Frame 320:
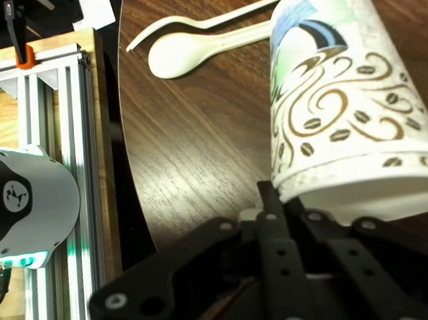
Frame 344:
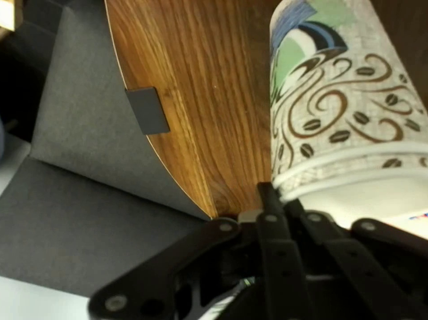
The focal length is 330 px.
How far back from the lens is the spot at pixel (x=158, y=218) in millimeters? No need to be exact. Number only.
1443
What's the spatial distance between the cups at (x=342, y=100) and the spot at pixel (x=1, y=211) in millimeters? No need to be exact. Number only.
1365
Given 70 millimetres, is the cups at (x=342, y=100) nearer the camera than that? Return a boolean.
false
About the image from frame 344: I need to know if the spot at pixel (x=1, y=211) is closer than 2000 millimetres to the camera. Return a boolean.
true
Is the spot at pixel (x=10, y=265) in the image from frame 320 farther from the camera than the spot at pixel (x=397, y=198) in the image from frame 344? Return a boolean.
true
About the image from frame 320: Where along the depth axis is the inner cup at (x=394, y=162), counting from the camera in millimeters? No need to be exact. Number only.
118
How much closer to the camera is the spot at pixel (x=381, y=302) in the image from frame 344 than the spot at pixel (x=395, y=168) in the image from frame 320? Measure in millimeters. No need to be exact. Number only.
43
